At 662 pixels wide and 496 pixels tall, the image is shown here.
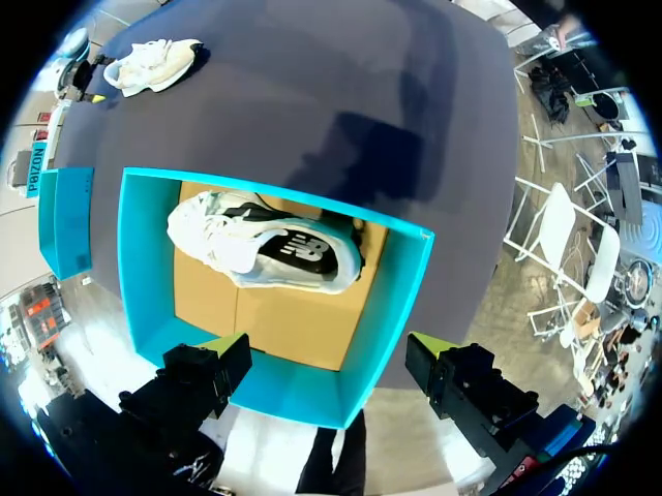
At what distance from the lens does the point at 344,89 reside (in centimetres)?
27.4

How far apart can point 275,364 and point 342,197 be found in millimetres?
307

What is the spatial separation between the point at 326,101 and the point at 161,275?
403mm

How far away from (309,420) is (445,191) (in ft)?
1.33

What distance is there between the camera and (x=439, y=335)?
1.196 ft

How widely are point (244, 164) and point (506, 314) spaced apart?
5.978ft

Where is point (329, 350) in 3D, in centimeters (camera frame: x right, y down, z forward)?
(0.0, 17.5, 36.4)

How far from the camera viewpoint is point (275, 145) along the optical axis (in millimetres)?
297

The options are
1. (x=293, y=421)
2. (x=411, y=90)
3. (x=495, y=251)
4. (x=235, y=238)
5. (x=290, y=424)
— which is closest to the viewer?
(x=235, y=238)

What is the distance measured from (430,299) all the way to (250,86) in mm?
482

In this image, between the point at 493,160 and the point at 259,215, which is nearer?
the point at 259,215

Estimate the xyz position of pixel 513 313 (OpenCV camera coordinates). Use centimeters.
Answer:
(142.9, 47.2, 120.2)

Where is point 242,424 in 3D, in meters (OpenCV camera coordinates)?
(-0.685, 1.350, 1.226)

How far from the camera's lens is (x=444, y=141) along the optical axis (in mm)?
288

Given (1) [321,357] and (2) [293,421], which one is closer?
(2) [293,421]

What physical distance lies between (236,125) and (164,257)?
0.26 m

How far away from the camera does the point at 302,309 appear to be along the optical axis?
0.35 metres

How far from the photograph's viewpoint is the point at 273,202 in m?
0.31

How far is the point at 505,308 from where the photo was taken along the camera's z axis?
46.81 inches

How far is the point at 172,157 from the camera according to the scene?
29.8cm

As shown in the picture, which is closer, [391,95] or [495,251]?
[391,95]

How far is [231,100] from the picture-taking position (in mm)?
277

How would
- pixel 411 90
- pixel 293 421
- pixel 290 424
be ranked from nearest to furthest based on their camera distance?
pixel 293 421
pixel 411 90
pixel 290 424
